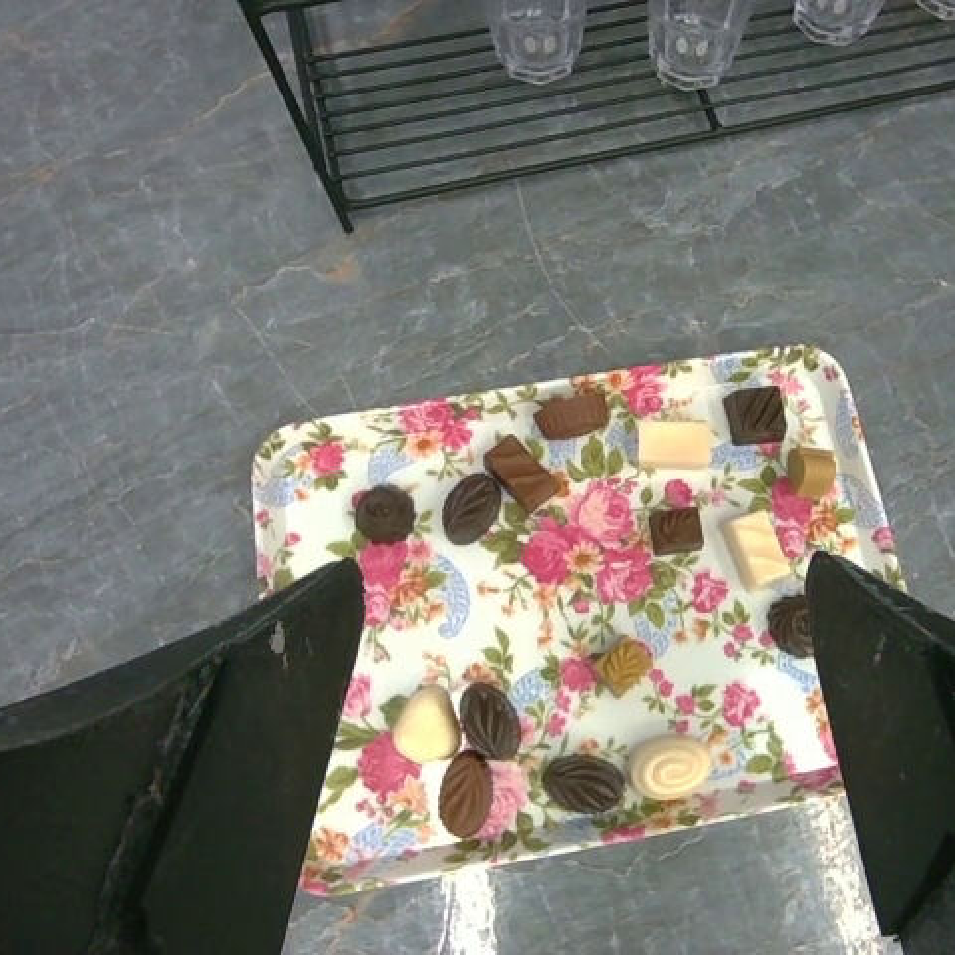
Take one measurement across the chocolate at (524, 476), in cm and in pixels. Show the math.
Actual size ≈ 3.6 cm
Edges: (496, 446), (547, 502)
Apparent size = √((547 - 496)² + (502 - 446)²) = 76 px
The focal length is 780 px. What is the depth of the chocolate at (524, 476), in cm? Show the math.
Distance from the camera = focal length × actual size / apparent size = 780 × 3.6 / 76 = 36.9 cm
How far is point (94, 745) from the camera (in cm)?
6.9
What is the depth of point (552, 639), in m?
0.365
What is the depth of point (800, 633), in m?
0.364
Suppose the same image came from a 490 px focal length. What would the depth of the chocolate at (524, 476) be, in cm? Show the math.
Distance from the camera = focal length × actual size / apparent size = 490 × 3.6 / 76 = 23.2 cm
